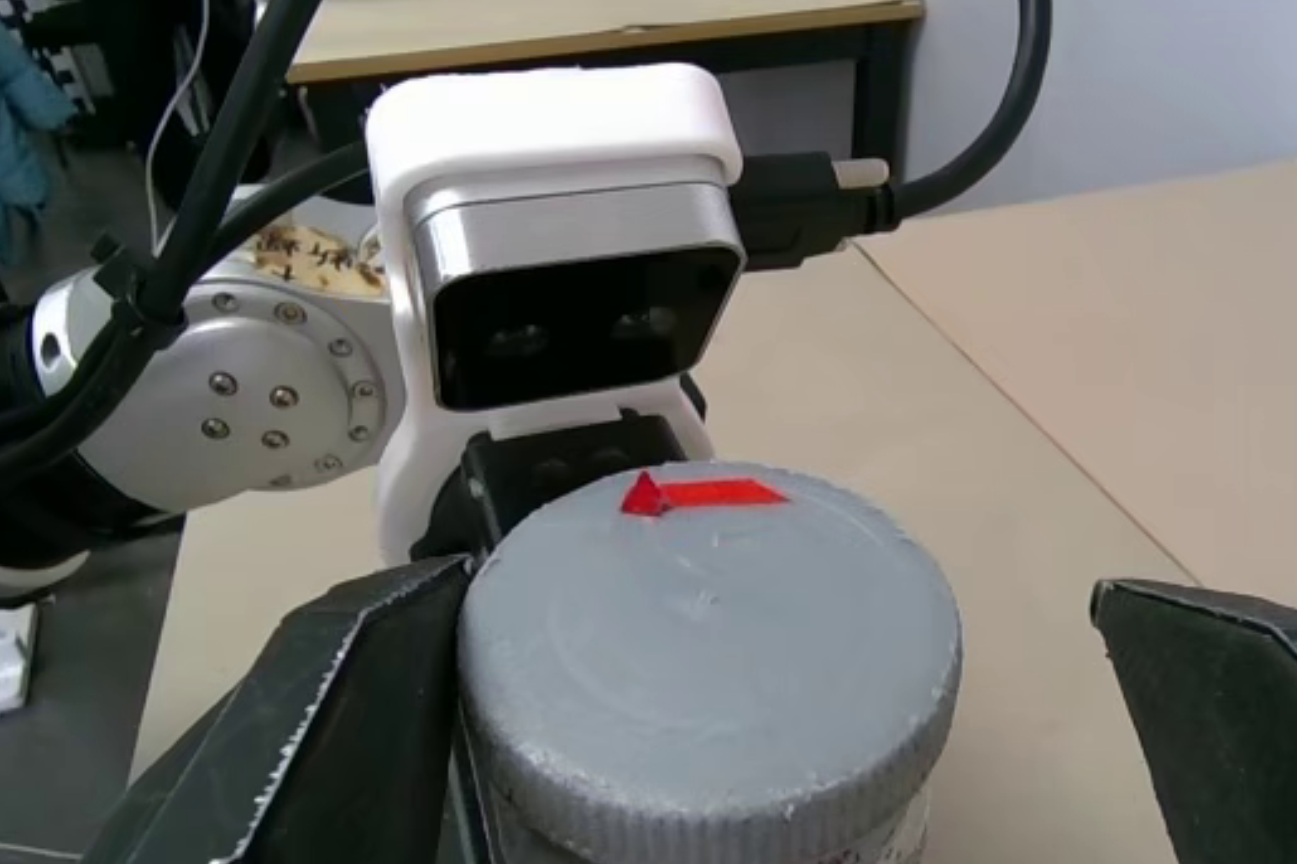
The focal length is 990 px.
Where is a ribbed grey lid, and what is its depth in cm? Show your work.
Location: (711, 688)
Endpoints: (464, 672), (958, 672)
Size in the image = 958 − 464 = 494 px
Physical size ≈ 4.4 cm
Depth = focal length × physical size / size in the image = 990 × 4.4 / 494 = 8.8 cm
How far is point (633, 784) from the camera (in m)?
0.077
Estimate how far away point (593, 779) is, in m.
0.078
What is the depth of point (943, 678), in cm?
8.6
